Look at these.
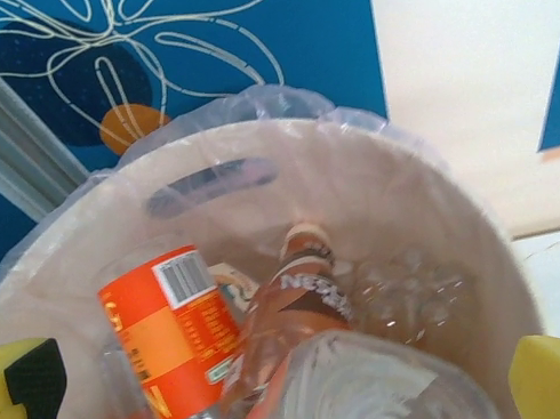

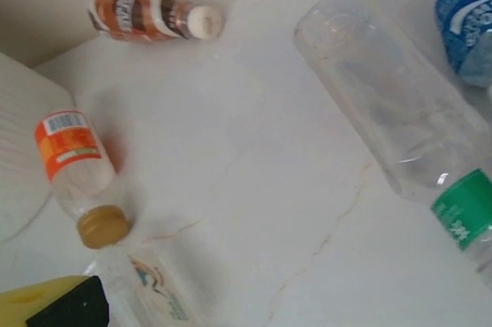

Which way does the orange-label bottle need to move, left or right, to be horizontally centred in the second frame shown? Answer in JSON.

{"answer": "right"}

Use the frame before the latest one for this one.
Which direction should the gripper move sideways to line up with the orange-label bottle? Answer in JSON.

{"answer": "left"}

